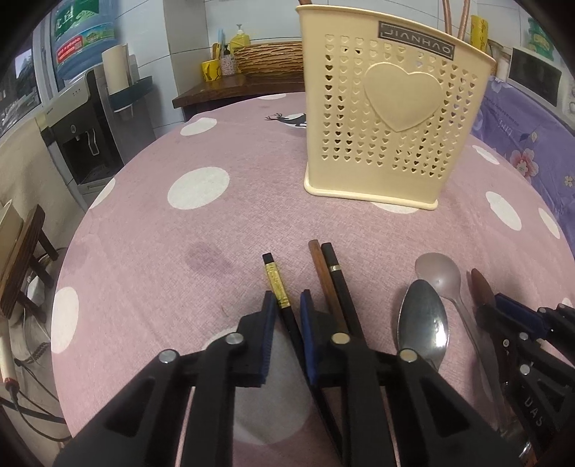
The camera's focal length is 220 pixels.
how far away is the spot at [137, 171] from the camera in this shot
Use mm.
251 mm
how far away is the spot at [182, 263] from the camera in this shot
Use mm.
152 mm
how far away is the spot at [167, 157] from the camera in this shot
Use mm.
264 mm
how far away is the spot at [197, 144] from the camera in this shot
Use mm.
279 mm
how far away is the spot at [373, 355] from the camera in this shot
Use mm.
68 mm
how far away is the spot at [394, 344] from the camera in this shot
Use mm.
109 mm
